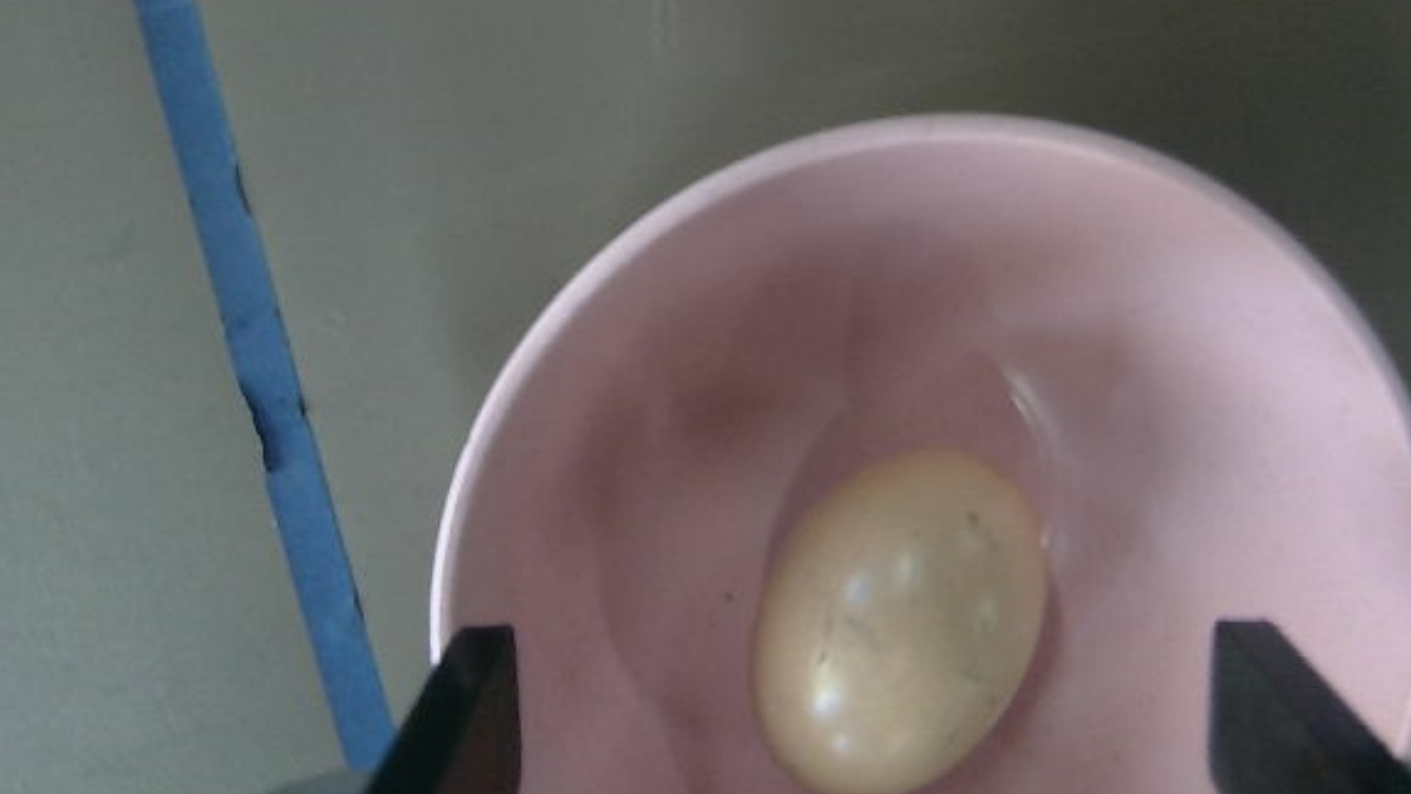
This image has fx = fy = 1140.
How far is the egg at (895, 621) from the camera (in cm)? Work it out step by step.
Actual span ≈ 5.9 cm
Edge pixels: (793, 776), (995, 473)
Apparent span = √((995 - 793)² + (776 - 473)²) = 364 px
Depth = focal length · actual span / apparent span = 1140 · 5.9 / 364 = 18.5 cm
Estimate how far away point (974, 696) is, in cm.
18.0
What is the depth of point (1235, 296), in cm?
15.9
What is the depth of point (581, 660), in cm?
17.4
